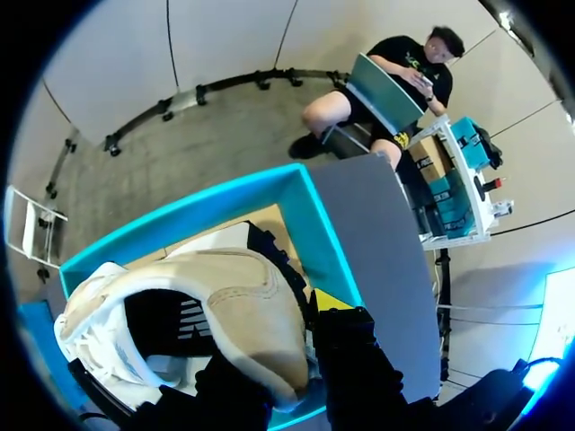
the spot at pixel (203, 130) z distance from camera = 108.9 centimeters
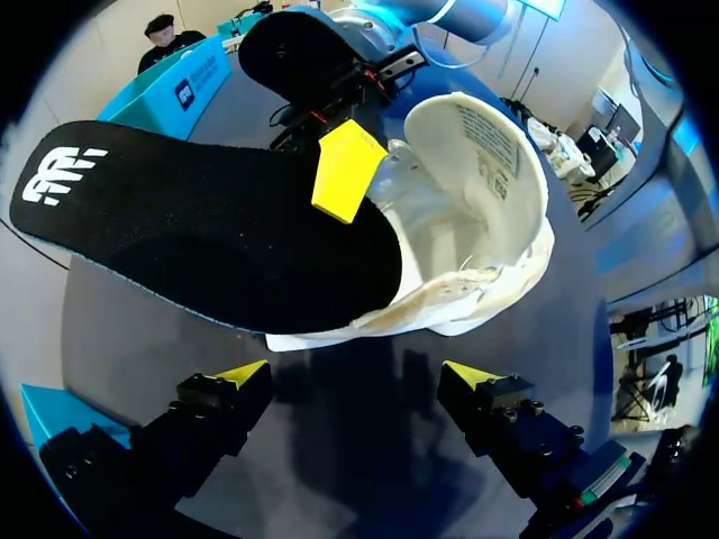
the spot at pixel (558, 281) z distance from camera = 21.7 centimeters
